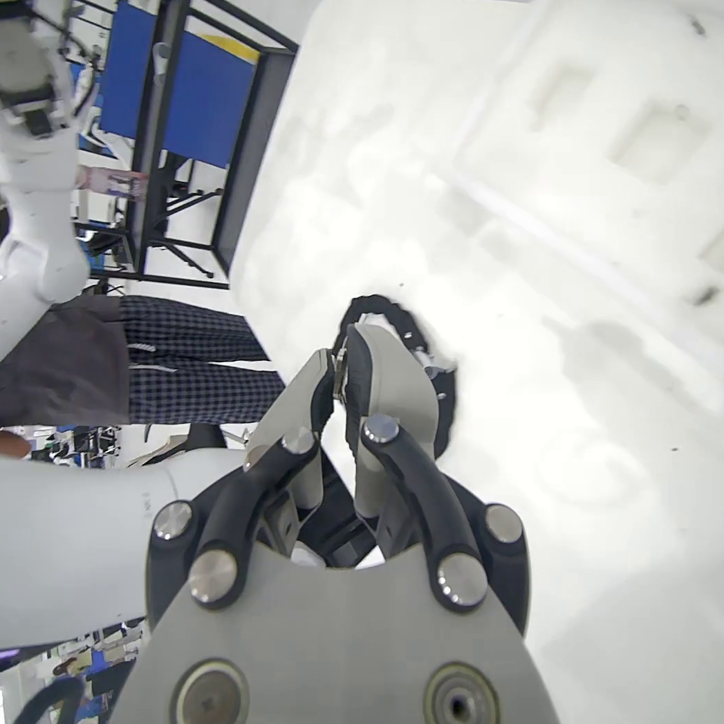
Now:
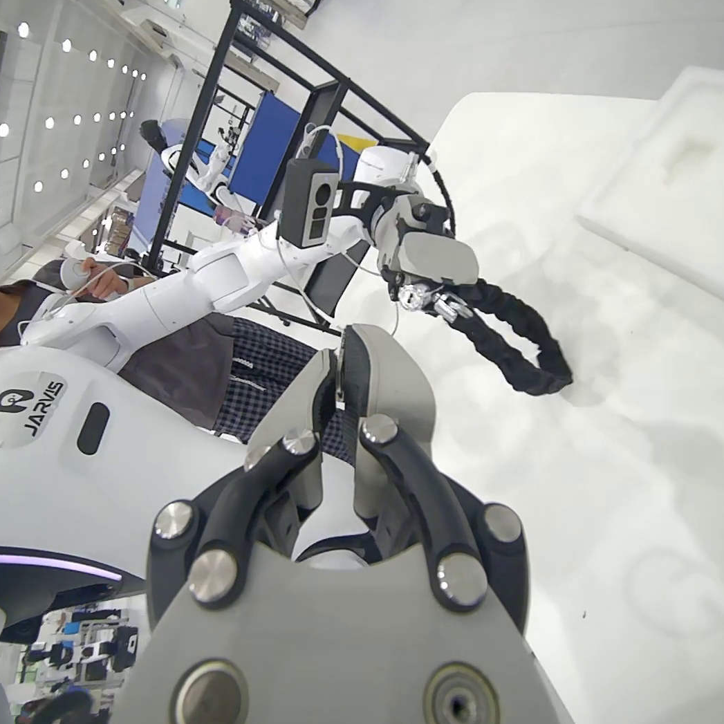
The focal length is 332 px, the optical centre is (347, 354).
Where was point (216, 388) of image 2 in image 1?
[118, 382]
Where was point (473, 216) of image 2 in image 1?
[344, 162]
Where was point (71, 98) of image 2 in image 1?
out of view
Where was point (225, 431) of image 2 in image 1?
[142, 422]
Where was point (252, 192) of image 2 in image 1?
[122, 127]
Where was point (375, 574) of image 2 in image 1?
on the gripper
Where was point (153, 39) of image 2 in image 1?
out of view
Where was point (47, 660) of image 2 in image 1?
hidden
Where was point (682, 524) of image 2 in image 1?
[543, 518]
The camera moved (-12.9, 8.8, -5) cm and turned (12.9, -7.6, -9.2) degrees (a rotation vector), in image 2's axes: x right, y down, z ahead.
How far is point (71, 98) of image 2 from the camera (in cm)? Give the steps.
Match in image 1: out of view, so can't triangulate
Estimated depth ≈ 454.9 cm
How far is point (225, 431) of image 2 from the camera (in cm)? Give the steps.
Match in image 1: (142, 422)
Lens distortion: small
Corrected for the turn = (142, 422) rotated by (-12.9, 7.6, 9.2) degrees = (175, 466)
Parallax in x = 175 - 225 = -50 px
Pixels from centre = 175 - 347 = -172 px
Depth = (focal length × move right - pixels from centre × move ahead) / parallax = (332 × (-12.9) - (-172) × (-5)) / (-50) = (-4282.8 - 860) / (-50) = -5142.8 / (-50) = 102.9 cm
